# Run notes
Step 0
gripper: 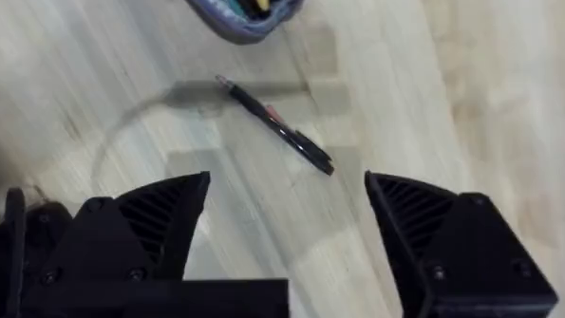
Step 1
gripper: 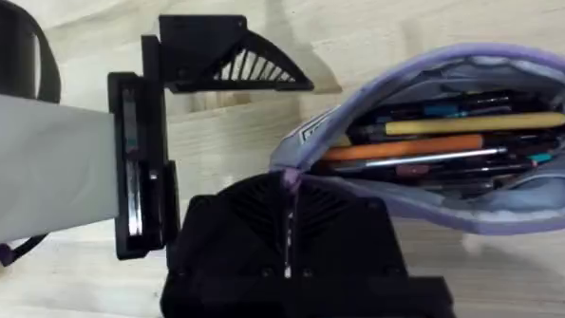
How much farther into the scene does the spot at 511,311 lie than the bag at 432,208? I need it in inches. 2.2 inches
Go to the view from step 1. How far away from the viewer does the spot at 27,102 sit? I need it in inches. 5.4 inches
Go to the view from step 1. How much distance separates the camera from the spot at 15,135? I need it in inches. 5.2 inches
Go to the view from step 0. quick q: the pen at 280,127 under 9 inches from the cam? no
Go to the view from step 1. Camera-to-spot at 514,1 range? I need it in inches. 10.1 inches
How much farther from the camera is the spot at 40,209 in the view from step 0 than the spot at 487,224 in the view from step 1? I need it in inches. 3.6 inches
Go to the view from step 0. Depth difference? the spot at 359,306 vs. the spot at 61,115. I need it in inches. 4.3 inches
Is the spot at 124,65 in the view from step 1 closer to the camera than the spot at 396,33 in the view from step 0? no
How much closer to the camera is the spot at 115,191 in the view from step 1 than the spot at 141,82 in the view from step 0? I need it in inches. 4.8 inches
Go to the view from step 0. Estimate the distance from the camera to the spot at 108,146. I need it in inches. 12.2 inches
